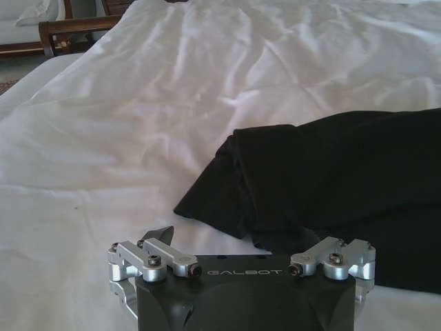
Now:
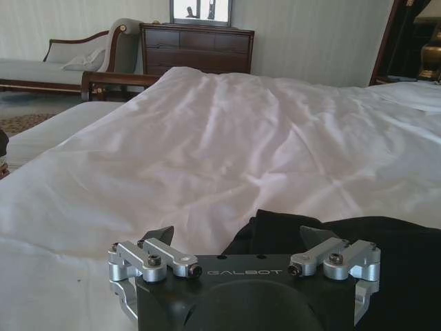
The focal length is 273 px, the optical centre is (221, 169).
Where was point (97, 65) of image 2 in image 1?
[53, 15]
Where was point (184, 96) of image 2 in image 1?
[150, 31]
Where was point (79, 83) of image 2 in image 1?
[39, 38]
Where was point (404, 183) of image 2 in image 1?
[377, 80]
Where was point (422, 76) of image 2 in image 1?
out of view
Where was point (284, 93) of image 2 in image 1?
[257, 10]
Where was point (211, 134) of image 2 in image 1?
[182, 65]
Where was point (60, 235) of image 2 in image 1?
[49, 176]
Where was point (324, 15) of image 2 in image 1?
out of view
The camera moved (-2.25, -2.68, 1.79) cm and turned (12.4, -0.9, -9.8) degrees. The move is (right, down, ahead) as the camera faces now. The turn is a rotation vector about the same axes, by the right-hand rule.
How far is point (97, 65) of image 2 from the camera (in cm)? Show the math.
In image 1: (53, 15)
Lens distortion: small
Corrected for the turn = (53, 15) rotated by (-12.4, 0.9, 9.8) degrees = (96, 64)
Disparity in x = 96 − 97 = -1 px, too small to triangulate
Depth ≈ 267.9 cm
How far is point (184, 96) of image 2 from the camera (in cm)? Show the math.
In image 1: (150, 31)
Lens distortion: small
Corrected for the turn = (150, 31) rotated by (-12.4, 0.9, 9.8) degrees = (178, 90)
Disparity in x = 178 − 184 = -6 px, too small to triangulate
Depth ≈ 90.4 cm
